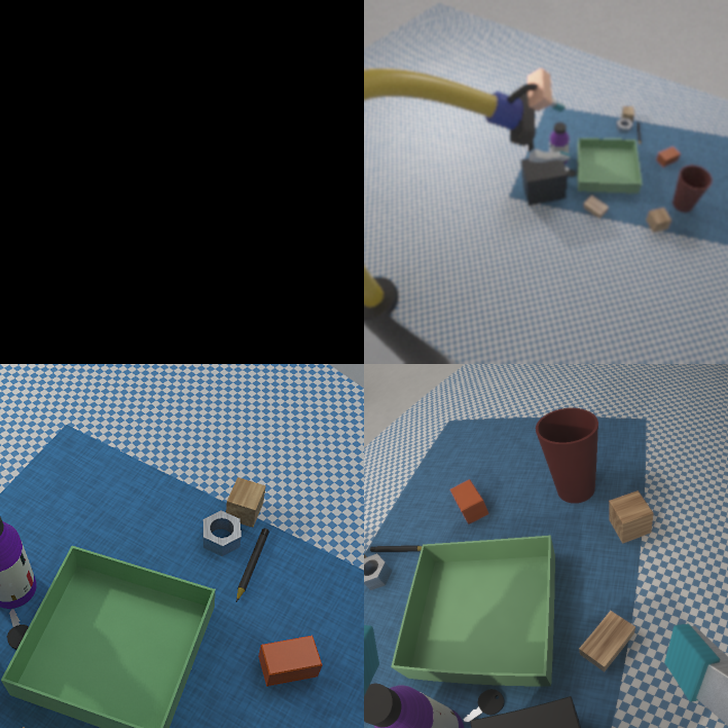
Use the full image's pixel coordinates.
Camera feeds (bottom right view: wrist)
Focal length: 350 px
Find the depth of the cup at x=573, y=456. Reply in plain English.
I'd say 37.3 centimetres.
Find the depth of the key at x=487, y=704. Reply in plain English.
I'd say 30.9 centimetres.
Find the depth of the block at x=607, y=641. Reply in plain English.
I'd say 31.8 centimetres.
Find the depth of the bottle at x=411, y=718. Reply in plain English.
I'd say 22.0 centimetres.
